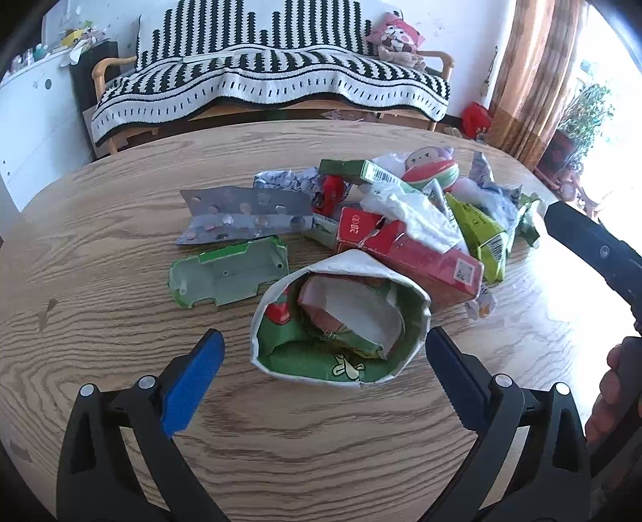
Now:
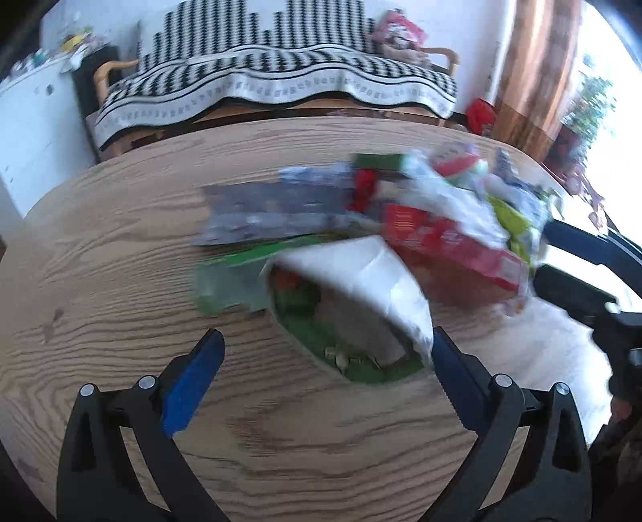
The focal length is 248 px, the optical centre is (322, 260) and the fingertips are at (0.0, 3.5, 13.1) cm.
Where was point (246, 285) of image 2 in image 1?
[215, 281]
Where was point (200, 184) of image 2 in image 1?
[186, 185]
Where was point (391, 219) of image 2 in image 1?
[348, 222]
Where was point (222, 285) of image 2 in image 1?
[194, 280]
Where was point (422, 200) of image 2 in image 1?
[379, 204]
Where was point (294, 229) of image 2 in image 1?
[264, 230]
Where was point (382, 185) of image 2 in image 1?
[346, 189]
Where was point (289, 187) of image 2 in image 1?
[261, 191]
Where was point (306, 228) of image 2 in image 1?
[275, 229]
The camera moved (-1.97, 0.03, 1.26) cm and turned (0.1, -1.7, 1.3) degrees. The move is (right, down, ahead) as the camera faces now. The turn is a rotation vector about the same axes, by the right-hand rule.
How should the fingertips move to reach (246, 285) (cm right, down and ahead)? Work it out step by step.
In image 1: (215, 281)
Lens distortion: too large to triangulate
Estimated depth ~ 14.1 cm
Right of the camera ~ -4.5 cm
Down from the camera ~ 1.4 cm
From the fingertips = (right, down, depth) - fingertips = (-4.5, 1.4, 14.1) - (0.0, 3.5, 13.1) = (-4.5, -2.1, 1.0) cm
Would the fingertips close on that exact spot? no
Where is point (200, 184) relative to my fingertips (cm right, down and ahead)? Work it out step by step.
In image 1: (186, 185)
Lens distortion: too large to triangulate
Estimated depth ~ 22.3 cm
Right of the camera ~ -12.4 cm
Down from the camera ~ -7.8 cm
From the fingertips = (right, down, depth) - fingertips = (-12.4, -7.8, 22.3) - (0.0, 3.5, 13.1) = (-12.4, -11.3, 9.2) cm
Would the fingertips close on that exact spot? no
